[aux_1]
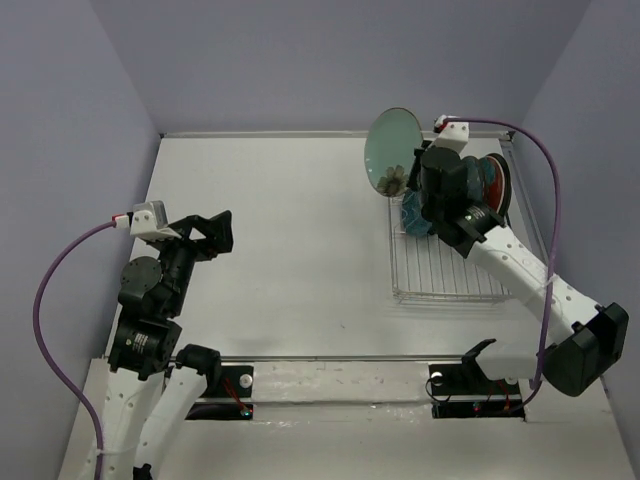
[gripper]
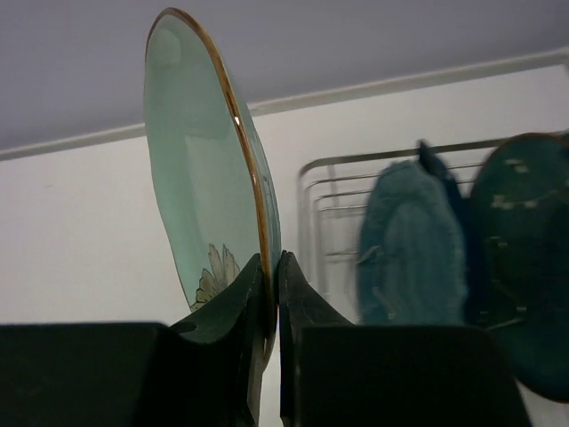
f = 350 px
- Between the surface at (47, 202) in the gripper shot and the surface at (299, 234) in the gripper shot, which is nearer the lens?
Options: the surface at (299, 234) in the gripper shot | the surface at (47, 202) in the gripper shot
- the surface at (299, 234) in the gripper shot
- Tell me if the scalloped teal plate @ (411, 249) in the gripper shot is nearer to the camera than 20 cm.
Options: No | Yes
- No
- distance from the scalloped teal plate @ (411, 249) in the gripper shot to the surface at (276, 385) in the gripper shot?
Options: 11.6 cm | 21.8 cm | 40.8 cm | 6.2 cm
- 21.8 cm
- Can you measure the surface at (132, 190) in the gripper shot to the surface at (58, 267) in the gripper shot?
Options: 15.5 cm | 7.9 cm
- 15.5 cm
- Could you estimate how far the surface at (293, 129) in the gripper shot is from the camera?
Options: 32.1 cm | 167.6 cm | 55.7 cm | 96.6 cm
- 55.7 cm
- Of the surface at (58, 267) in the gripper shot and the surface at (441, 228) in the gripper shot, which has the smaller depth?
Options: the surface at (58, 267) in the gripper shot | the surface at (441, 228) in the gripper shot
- the surface at (441, 228) in the gripper shot
